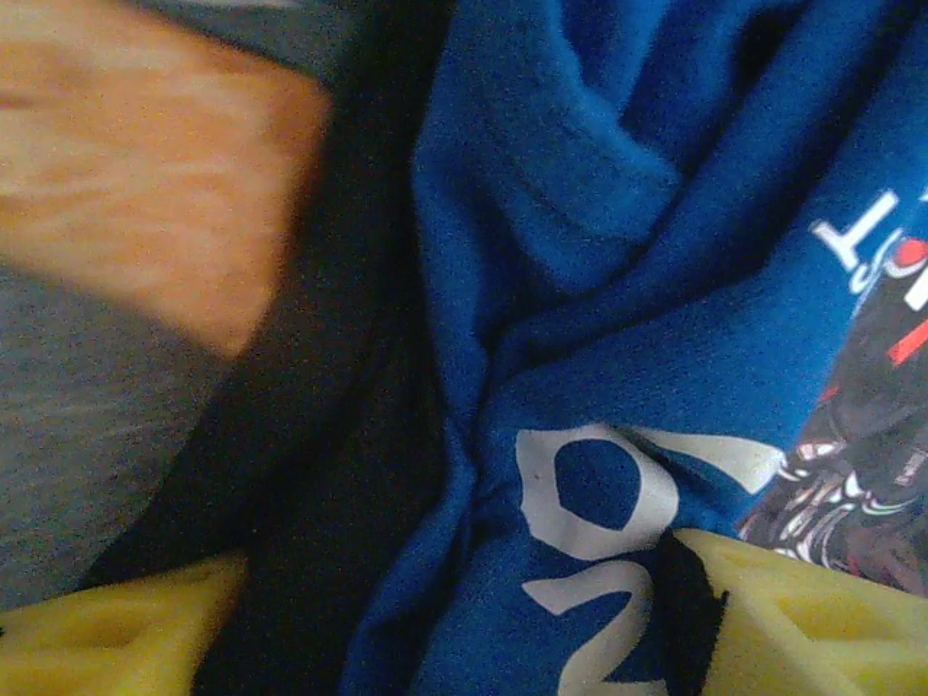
[request] The black tee at (335, 437) left of the gripper? Yes or no?
[reply] yes
[request] In the gripper's frame of reference, is the black tee at (335, 437) up or down from the jaws' axis, and how much? Report lengths in mm. Leave out the unit. Use signs: + is up.
[reply] +21
